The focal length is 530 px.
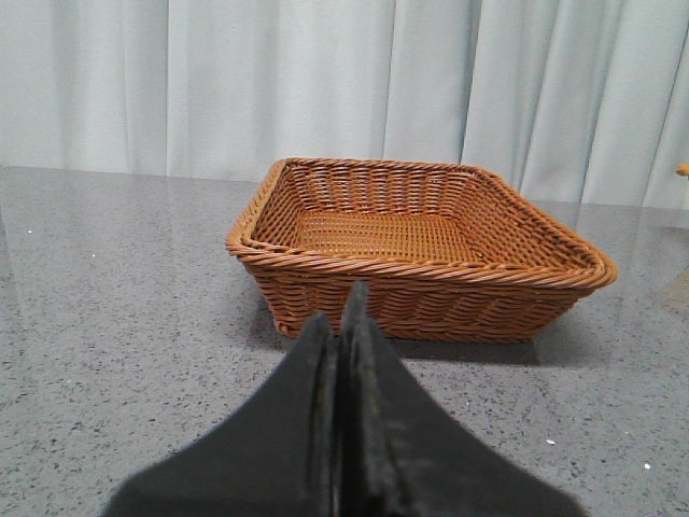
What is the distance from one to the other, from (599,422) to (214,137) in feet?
2.065

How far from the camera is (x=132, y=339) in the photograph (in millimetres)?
333

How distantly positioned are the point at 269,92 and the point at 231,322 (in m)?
0.468

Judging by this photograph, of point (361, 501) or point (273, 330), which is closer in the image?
point (361, 501)

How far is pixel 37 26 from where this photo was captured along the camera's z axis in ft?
2.355

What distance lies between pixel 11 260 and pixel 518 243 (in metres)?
0.423

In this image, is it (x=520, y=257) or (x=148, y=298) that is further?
(x=520, y=257)

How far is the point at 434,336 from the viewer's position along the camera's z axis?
0.347 m

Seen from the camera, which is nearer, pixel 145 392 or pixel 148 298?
pixel 145 392

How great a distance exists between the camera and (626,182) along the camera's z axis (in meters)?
0.795

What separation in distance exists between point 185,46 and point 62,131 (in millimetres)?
221

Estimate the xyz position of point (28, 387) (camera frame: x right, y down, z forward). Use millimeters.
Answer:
(-167, 80, 281)

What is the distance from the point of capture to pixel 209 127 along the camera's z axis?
760 mm

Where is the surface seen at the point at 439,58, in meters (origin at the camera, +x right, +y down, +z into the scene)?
(0.130, -0.243, 0.733)

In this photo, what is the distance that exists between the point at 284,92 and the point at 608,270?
1.784 feet

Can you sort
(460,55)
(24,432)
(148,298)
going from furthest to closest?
(460,55), (148,298), (24,432)

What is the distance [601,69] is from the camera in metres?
0.757

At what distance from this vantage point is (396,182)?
612mm

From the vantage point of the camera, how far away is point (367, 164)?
24.03 inches

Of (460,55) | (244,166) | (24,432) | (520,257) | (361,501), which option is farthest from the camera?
(244,166)

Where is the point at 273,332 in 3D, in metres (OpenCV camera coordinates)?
(-0.048, 0.065, 0.353)

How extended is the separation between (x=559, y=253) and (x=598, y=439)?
5.69 inches

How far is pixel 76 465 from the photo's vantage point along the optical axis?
23.0 cm
